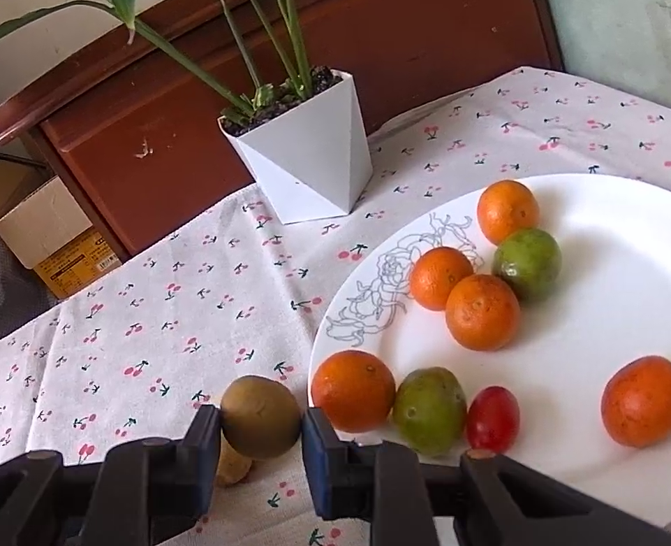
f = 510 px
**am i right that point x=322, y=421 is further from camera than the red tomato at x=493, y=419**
nope

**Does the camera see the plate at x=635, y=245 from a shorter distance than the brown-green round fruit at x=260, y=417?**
nope

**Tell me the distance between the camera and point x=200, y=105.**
~379 millimeters

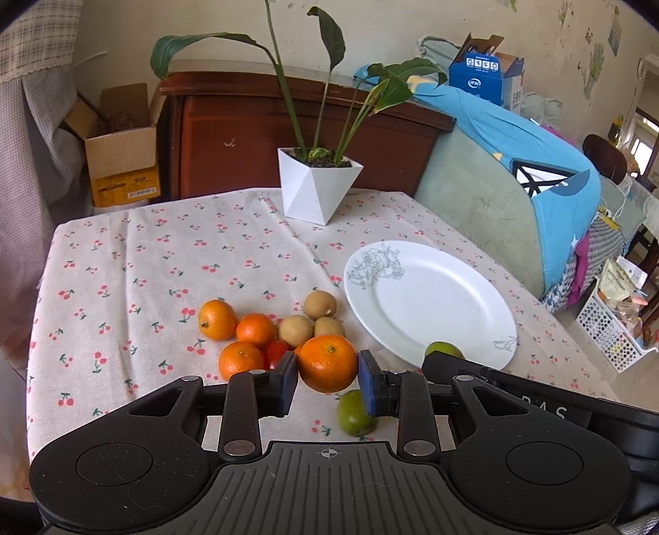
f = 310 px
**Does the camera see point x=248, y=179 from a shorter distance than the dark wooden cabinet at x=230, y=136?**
nope

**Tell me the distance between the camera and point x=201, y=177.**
~367 millimeters

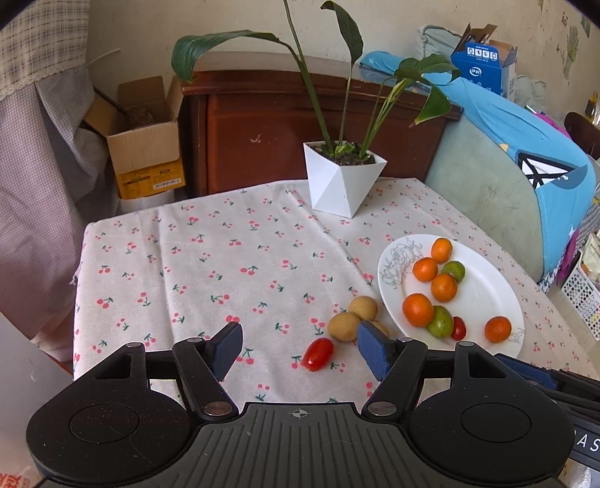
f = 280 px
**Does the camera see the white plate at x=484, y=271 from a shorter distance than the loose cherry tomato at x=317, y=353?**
nope

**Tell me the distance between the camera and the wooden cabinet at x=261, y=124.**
~329 millimeters

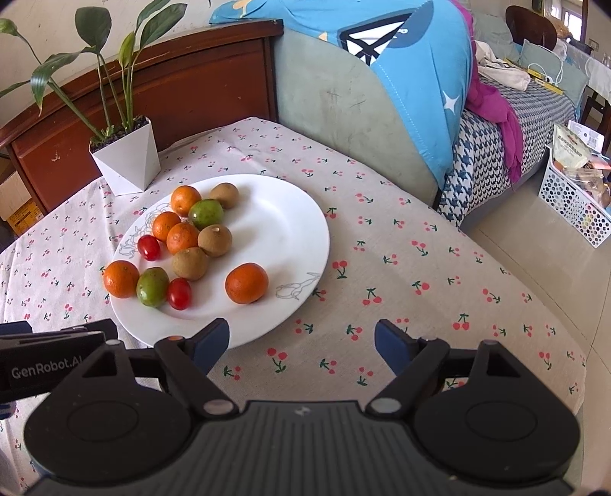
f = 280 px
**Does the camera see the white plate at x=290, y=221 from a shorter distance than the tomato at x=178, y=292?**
nope

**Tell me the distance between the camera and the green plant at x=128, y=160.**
~294 millimeters

